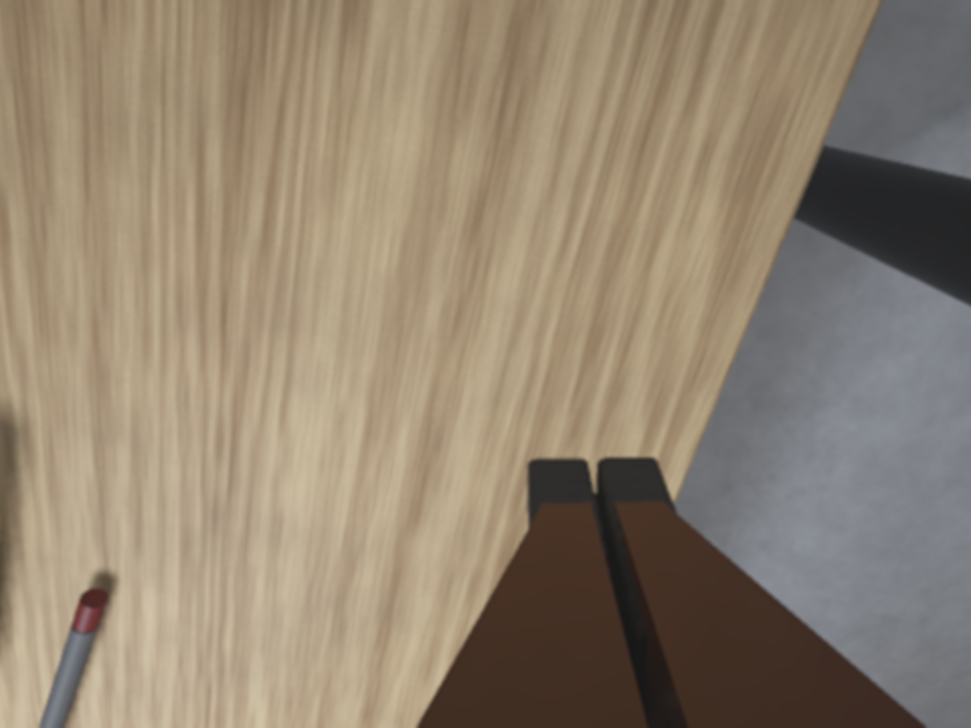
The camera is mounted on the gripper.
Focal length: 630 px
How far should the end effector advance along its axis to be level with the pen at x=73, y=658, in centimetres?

The gripper's remaining advance to be level with the pen at x=73, y=658 is 9.6 centimetres.

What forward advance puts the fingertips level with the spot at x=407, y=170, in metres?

Along the gripper's pointing direction, the spot at x=407, y=170 lies ahead of the fingertips by 0.107 metres.

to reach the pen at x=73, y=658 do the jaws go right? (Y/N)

N.

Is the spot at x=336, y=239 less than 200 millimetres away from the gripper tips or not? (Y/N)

Y.

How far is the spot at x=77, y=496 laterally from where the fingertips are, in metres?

The lateral offset of the spot at x=77, y=496 from the gripper fingertips is 0.155 metres to the left.

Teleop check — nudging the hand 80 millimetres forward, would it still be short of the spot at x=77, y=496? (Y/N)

Y.

